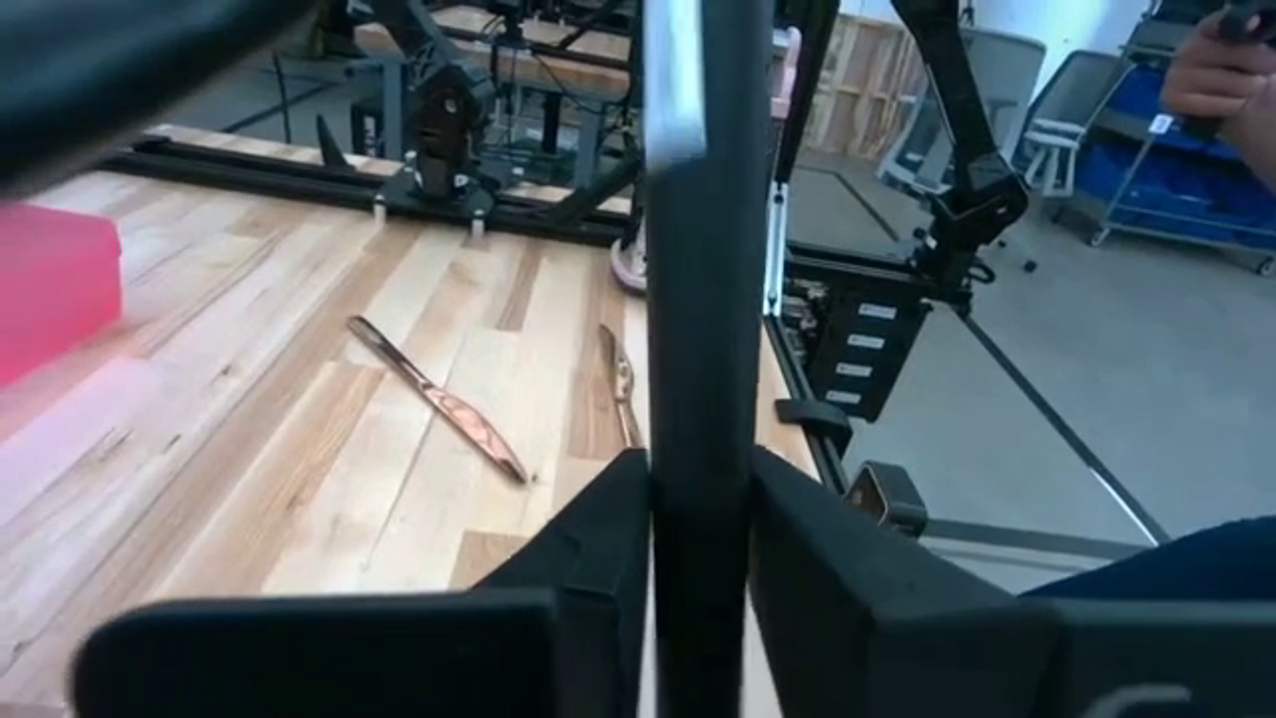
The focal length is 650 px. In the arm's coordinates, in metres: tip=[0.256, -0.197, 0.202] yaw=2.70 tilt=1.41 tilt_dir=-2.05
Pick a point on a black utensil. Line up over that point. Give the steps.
Black utensil: pixel (710, 300)
Spot straight below the gripper: below the image
Offset right in the image ≈ -0.010 m
Offset up in the image ≈ -0.012 m, ignoring height (the point only appears above the landing spot because of the viewpoint)
Image right, in the arm's axes = (cos(yaw), sin(yaw)) = (cos(2.70), sin(2.70)) = (-0.904, 0.427)
Image up, in the arm's axes = (-sin(yaw), cos(yaw)) = (-0.427, -0.904)
Move = offset right × image right + offset up × image up = -0.010 × (-0.904, 0.427) + (-0.012) × (-0.427, -0.904) = (0.014, 0.007) m
Target = tip + move = (0.256, -0.197) + (0.014, 0.007) = (0.270, -0.190) m
Distance to move = √(0.014² + 0.007²) = 0.016 m
Lined up before the move (within 0.02 m)? 0.016 < 0.02, so yes
